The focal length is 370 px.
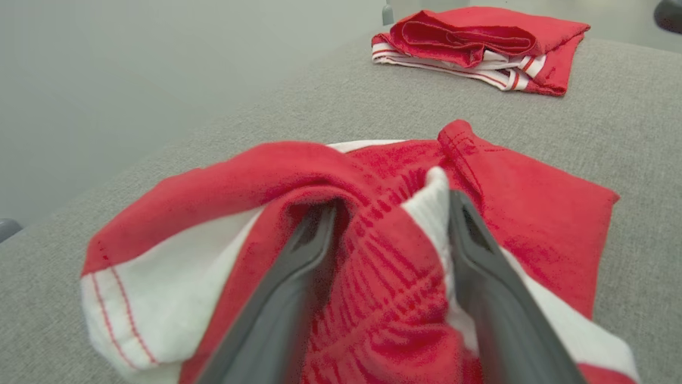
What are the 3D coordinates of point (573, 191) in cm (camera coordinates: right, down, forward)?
(12.6, 0.0, 18.8)

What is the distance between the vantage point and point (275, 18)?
750 mm

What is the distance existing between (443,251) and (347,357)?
0.03 metres

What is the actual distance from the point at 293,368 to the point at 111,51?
63.5cm

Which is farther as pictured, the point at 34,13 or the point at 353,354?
the point at 34,13

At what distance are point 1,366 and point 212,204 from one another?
17.2 cm

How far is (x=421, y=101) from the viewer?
318 mm

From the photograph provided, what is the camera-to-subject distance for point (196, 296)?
103 millimetres

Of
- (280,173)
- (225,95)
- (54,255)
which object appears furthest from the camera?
(225,95)

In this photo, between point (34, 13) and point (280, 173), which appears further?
point (34, 13)

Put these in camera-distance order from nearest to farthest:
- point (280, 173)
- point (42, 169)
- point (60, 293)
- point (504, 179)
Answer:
point (280, 173) → point (504, 179) → point (60, 293) → point (42, 169)

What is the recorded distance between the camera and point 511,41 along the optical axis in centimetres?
31.4

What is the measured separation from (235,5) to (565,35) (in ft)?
1.83

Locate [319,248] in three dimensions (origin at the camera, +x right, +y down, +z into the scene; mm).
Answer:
(-5, 12, 84)

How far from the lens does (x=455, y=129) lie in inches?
8.84

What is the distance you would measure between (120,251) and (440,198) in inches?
3.61

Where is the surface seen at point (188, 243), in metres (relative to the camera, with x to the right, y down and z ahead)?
(-0.042, 0.014, 0.107)

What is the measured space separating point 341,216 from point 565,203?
0.14m

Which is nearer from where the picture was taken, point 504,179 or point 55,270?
point 504,179

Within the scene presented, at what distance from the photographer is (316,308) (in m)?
0.09

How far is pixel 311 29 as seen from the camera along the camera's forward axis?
82.9cm

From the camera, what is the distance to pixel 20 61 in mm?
486

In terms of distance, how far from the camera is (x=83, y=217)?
0.903 ft
